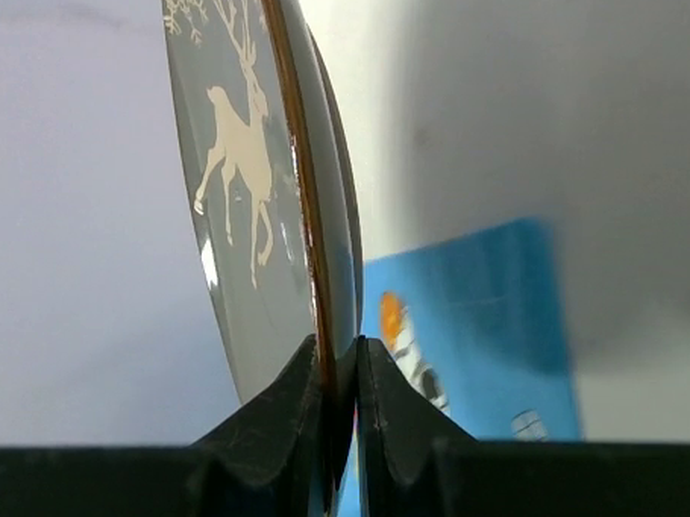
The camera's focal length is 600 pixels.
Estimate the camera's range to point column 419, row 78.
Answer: about 11 in
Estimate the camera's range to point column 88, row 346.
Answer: about 27 in
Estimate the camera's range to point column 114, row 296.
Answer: about 28 in
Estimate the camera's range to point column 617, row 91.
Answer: about 7 in
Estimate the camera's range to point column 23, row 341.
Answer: about 27 in
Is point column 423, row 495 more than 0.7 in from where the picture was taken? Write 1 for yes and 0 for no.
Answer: 1
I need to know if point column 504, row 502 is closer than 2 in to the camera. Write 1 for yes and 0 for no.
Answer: 1
